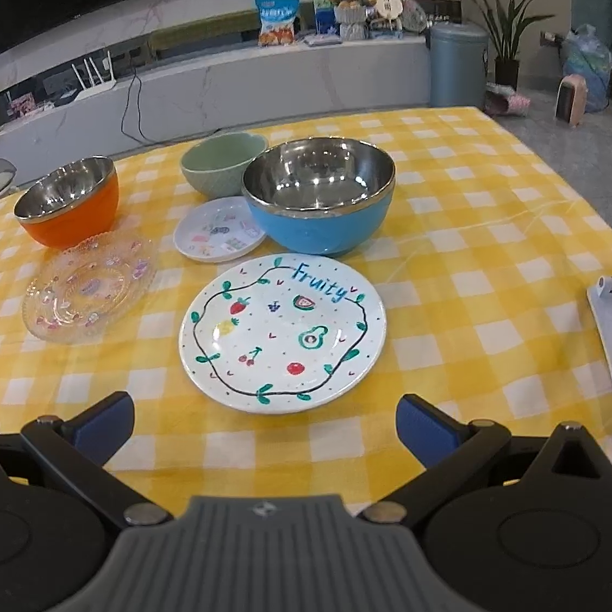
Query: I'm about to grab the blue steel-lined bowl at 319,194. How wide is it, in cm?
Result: Around 11.1 centimeters
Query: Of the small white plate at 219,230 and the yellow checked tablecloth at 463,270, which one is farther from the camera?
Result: The small white plate
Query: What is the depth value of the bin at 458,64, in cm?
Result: Around 123.4 centimeters
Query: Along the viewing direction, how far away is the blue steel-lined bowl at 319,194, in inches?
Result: Around 13.5 inches
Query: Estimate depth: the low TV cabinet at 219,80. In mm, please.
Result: Around 1477 millimeters
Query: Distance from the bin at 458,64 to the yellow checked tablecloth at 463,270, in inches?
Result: Around 54.9 inches
